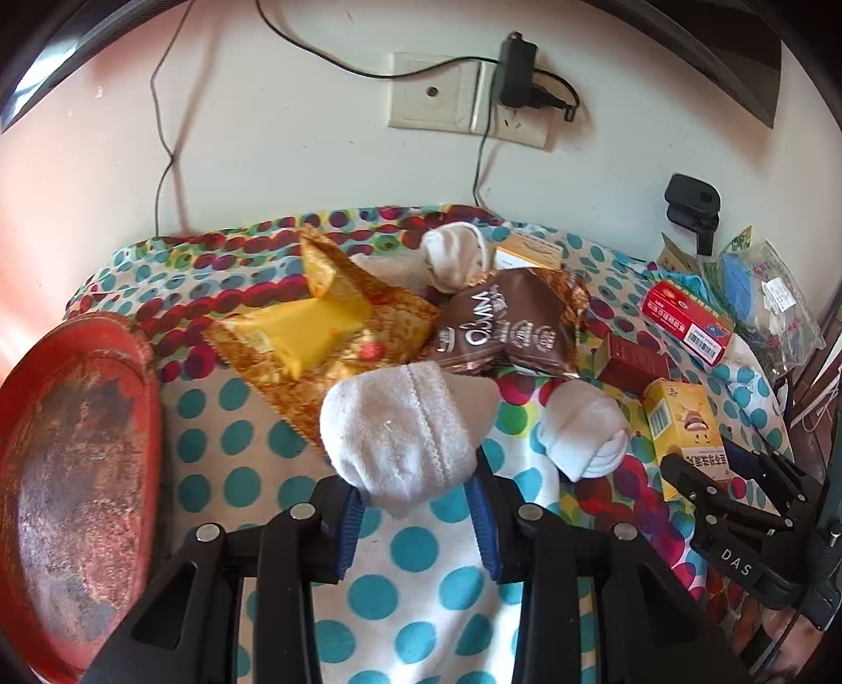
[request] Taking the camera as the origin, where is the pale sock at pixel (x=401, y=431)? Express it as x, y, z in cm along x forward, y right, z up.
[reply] (9.3, -0.4, -2.0)
